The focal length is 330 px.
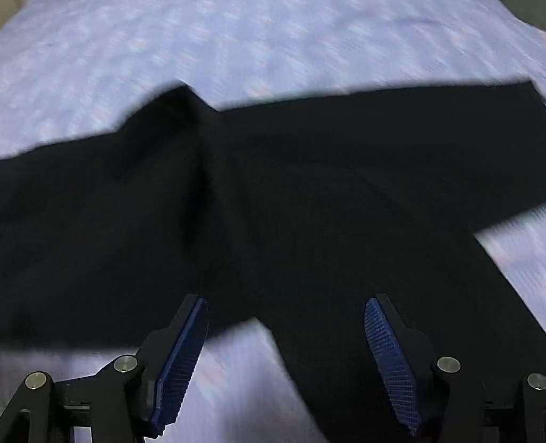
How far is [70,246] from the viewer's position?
24.5 centimetres

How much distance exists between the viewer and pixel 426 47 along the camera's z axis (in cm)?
36.5

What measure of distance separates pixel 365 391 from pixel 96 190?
0.911 feet

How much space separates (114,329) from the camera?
0.751 feet

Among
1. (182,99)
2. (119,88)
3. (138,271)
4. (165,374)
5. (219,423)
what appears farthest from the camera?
(119,88)

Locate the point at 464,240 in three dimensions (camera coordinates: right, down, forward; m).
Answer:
(0.156, 0.017, 0.234)

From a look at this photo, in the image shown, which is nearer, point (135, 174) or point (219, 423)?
point (219, 423)

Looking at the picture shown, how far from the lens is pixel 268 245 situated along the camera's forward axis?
248 millimetres

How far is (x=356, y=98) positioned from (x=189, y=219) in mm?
208

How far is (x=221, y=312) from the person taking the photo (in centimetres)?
23.1

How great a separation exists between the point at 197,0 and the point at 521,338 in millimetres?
669

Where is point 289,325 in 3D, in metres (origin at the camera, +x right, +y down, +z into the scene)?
(0.011, 0.073, 0.221)

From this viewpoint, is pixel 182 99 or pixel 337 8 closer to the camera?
pixel 182 99

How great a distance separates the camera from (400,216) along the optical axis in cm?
25.0

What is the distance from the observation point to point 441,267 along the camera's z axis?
22.7 cm

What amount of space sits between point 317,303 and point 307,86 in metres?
0.232

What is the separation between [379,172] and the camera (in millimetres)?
270

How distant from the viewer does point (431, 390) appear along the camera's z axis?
0.067 meters

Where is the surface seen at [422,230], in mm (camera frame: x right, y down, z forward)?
(119, 8, 243)

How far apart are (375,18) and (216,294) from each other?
17.46 inches

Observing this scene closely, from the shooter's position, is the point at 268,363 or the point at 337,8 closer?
the point at 268,363

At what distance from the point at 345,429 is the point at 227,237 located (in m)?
0.166

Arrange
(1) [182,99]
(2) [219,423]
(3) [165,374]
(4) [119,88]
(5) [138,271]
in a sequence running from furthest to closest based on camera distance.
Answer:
1. (4) [119,88]
2. (1) [182,99]
3. (5) [138,271]
4. (2) [219,423]
5. (3) [165,374]
